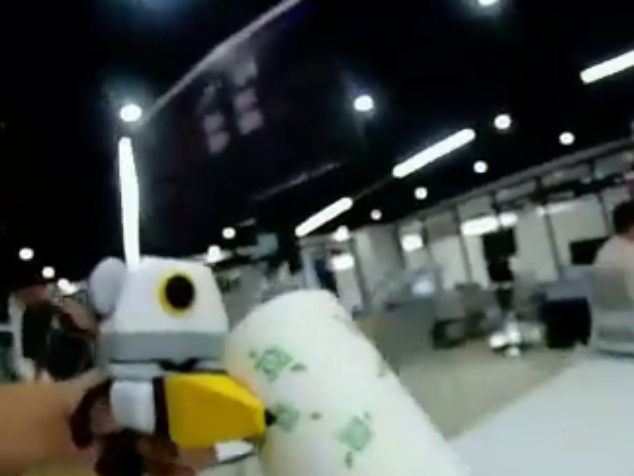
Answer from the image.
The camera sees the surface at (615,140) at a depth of 428 cm.
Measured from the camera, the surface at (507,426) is 74 cm away.
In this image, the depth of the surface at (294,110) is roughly 66 cm.
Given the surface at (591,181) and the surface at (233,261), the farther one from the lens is the surface at (233,261).
